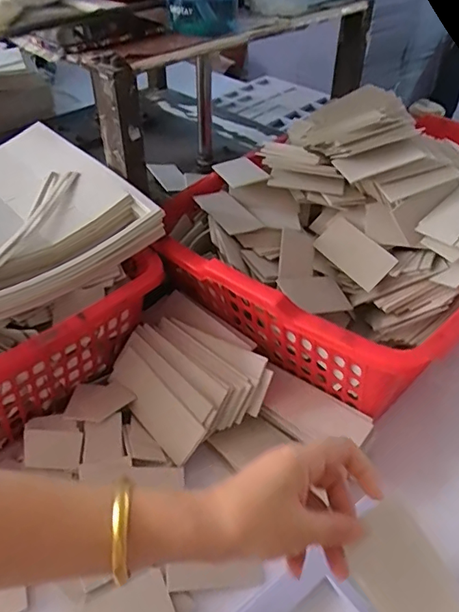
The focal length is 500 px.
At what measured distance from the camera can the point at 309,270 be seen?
0.652 metres

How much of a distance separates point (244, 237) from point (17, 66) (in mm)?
767

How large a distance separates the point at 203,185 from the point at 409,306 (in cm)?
31.9

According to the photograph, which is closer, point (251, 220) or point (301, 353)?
point (301, 353)

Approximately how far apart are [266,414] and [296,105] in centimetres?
96.1

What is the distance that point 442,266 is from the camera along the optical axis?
0.617m

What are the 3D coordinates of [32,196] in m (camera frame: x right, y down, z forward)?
(-0.234, -0.131, 0.590)

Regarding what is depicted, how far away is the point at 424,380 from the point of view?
64.5cm

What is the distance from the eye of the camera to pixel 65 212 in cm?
57.2

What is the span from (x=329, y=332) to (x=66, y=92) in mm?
1042

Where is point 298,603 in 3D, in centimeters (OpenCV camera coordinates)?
(5.4, 23.0, 39.9)

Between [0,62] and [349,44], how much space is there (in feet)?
2.309

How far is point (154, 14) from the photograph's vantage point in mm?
692

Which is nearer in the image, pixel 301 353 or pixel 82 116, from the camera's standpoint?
pixel 301 353

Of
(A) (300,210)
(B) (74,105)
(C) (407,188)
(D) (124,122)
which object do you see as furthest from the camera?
(B) (74,105)

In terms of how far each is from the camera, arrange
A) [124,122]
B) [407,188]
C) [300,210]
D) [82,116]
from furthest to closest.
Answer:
[82,116] > [300,210] > [407,188] > [124,122]

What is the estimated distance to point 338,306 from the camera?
0.632m

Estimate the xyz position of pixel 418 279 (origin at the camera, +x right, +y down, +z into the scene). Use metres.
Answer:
(0.231, -0.033, 0.611)

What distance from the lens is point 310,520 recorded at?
32.7 centimetres

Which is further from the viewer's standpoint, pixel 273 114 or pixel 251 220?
pixel 273 114

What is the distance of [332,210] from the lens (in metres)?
0.680

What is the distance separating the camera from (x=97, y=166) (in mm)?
607

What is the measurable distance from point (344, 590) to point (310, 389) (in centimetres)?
21.7
